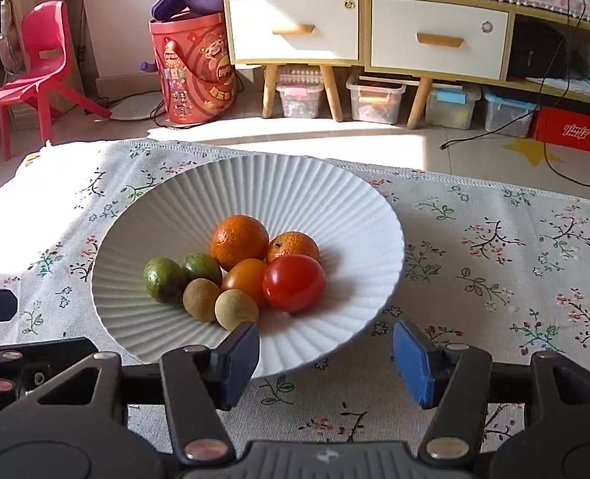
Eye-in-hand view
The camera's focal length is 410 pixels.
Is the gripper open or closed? It is open.
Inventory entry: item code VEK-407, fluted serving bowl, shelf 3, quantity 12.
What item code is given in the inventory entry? The item code is VEK-407.
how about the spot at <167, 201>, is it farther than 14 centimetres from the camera yes
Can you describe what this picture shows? A robot gripper is in front of a white fluted bowl of round, fruit-like items on a floral cloth, with a red chair, a red bucket and a cabinet with storage boxes behind.
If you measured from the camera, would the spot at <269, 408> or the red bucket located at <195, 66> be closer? spot at <269, 408>
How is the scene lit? Bright sunlight falls across parts of the scene, leaving other areas in shadow.
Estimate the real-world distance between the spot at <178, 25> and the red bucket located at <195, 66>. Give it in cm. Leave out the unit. 14.4
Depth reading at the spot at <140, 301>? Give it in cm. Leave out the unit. 25.3
